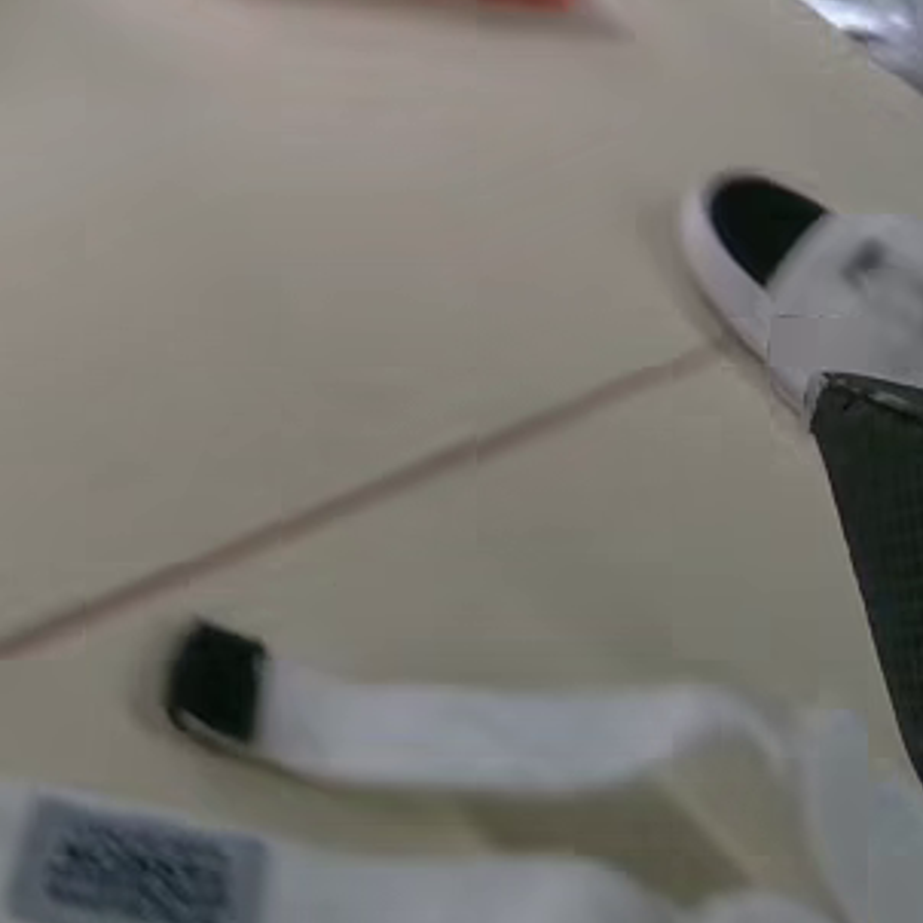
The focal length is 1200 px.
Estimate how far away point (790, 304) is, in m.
0.382
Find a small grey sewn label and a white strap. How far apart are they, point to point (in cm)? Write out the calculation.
Small grey sewn label: at (142, 884), depth ≈ 19.2 cm
White strap: at (59, 869), depth ≈ 18.9 cm
Gap across the image ≈ 1.3 cm
Depth gap = 19.2 - 18.9 = 0.3 cm
Distance = √(gap across the image² + depth gap²) = √(1.3² + 0.3²) = 1.3 cm
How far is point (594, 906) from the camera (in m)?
0.214
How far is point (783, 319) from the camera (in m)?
0.379
